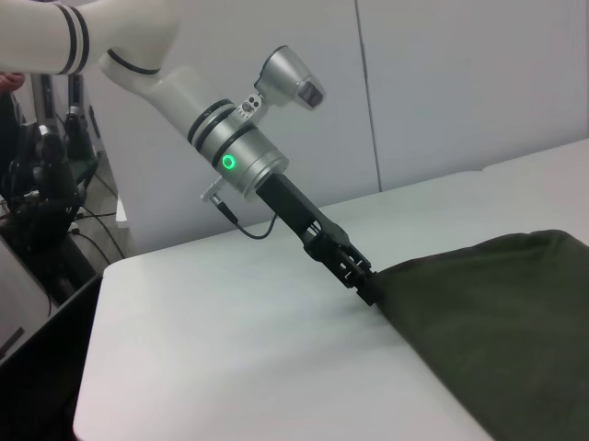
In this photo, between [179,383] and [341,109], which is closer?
[179,383]

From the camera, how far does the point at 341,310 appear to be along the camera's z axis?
546 millimetres

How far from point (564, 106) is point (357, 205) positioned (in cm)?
39.0

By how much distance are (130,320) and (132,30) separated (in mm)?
311

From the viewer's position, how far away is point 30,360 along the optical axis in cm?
65.6

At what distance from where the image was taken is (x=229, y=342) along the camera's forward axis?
533 millimetres

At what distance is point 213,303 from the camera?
618 mm

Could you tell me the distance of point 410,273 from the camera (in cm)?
57.7

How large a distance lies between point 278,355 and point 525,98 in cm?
63.9

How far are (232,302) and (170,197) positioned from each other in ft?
0.92

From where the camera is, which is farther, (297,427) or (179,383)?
(179,383)

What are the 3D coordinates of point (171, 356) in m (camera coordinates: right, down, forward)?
(-0.120, 0.127, 0.527)

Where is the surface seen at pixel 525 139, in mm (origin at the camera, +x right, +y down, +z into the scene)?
(370, -137, 924)

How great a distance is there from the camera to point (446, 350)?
44.6cm

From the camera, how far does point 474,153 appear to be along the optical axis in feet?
2.99

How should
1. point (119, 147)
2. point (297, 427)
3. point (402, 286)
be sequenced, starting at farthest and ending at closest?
point (119, 147)
point (402, 286)
point (297, 427)

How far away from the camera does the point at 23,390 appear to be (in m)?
0.65

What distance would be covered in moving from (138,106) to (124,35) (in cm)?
33.0

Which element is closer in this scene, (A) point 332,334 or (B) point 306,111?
(A) point 332,334

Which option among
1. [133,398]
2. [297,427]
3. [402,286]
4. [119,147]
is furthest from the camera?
[119,147]

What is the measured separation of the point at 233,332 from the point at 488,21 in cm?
61.6

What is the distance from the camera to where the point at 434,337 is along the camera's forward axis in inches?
18.31

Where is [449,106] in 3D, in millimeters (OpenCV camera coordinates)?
(234, -183, 876)
